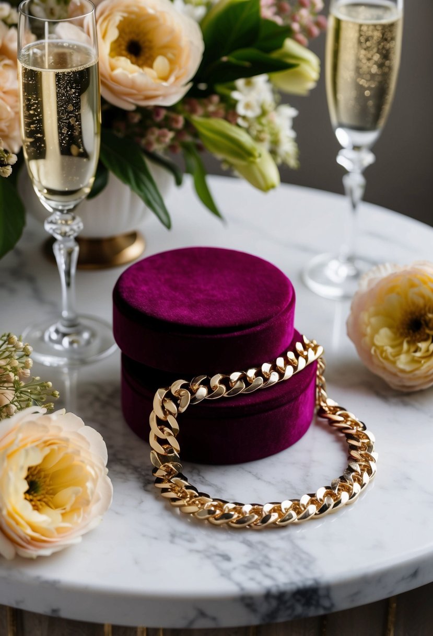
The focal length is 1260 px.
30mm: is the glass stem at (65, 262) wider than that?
no
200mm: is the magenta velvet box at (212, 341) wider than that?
no
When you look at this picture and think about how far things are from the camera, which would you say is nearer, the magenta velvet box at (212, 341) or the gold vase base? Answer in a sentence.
In the depth comparison of the magenta velvet box at (212, 341) and the gold vase base, the closer one is the magenta velvet box.
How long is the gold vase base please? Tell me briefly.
Physically, the gold vase base is about 75mm in length.
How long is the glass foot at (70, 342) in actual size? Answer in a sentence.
The maximum extent of the glass foot at (70, 342) is roughly 60mm.
